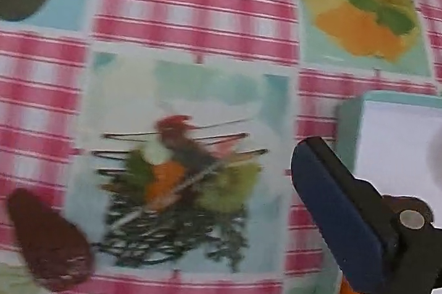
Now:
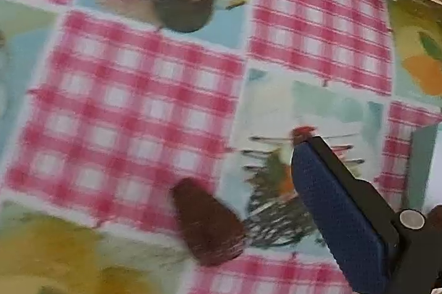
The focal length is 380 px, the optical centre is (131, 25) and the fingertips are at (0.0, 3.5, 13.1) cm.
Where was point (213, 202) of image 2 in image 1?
[51, 216]
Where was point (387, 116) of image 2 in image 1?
[296, 90]
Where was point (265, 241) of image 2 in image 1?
[134, 259]
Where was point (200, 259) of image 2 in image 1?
[38, 283]
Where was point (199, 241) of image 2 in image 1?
[33, 263]
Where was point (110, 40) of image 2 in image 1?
out of view
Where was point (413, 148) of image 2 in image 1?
[340, 127]
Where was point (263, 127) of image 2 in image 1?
[118, 122]
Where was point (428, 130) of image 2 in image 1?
[356, 102]
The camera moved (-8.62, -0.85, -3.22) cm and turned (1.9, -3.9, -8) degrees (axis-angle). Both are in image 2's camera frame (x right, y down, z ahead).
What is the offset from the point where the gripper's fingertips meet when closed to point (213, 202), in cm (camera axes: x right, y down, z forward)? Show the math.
Match in image 1: (51, 216)
Lens distortion: too large to triangulate
Estimated depth ~ 18.4 cm
Right of the camera ~ 4.4 cm
Down from the camera ~ 9.5 cm
From the fingertips = (right, down, depth) - fingertips = (4.4, 9.5, 18.4) - (0.0, 3.5, 13.1) = (4.4, 6.0, 5.3) cm
Between the fingers? no
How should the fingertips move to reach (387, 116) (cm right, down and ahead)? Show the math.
Match in image 1: (296, 90)
Lens distortion: too large to triangulate
Estimated depth ~ 22.9 cm
Right of the camera ~ 19.0 cm
Down from the camera ~ 6.7 cm
From the fingertips = (right, down, depth) - fingertips = (19.0, 6.7, 22.9) - (0.0, 3.5, 13.1) = (19.0, 3.2, 9.8) cm
Between the fingers? no
